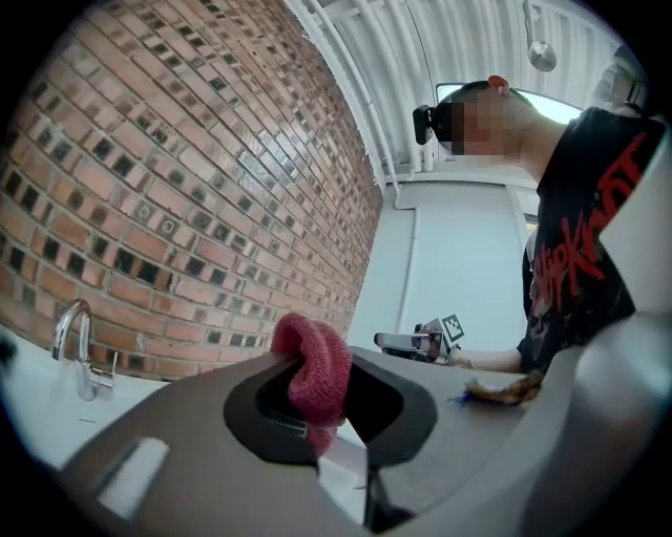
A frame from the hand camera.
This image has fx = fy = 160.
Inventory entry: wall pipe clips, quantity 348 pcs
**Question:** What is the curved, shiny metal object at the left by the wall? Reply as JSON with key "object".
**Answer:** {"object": "faucet"}

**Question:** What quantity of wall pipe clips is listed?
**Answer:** The listed quantity is 348 pcs.

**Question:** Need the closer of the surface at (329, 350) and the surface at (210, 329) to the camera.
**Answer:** the surface at (329, 350)

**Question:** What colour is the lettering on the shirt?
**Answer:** Red

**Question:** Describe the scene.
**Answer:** A wide-angle view shows a gripper in the foreground, with a brick-patterned wall and a sink area on the left. On the right, a person in a dark printed shirt wears a device on their head and has a hand near a mechanical device. White pipes and a ribbed white ceiling are visible above.

